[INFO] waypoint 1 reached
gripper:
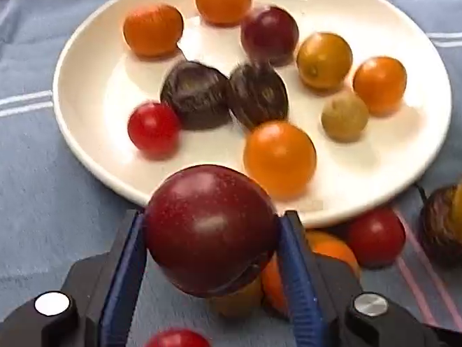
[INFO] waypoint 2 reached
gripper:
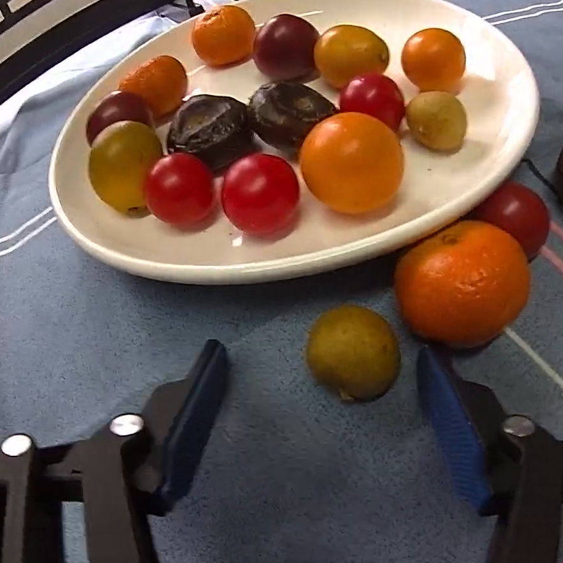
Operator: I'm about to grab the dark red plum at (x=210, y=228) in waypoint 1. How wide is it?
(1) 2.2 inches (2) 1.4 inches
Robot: (2) 1.4 inches
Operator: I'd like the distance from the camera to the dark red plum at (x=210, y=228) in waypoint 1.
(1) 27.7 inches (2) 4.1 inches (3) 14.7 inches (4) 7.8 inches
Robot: (2) 4.1 inches
